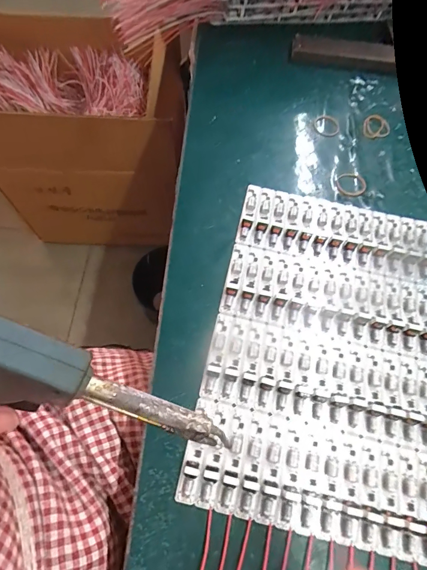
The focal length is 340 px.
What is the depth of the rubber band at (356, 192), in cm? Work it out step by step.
Opposite edges: (335, 185), (366, 185)
Actual size ≈ 3.4 cm
Size in pixels = 366 - 335 = 31 px
Depth = focal length × actual size / size in pixels = 340 × 3.4 / 31 = 37.3 cm
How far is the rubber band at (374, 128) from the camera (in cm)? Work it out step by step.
Opposite edges: (362, 127), (389, 127)
Actual size ≈ 3.3 cm
Size in pixels = 389 - 362 = 27 px
Depth = focal length × actual size / size in pixels = 340 × 3.3 / 27 = 41.6 cm
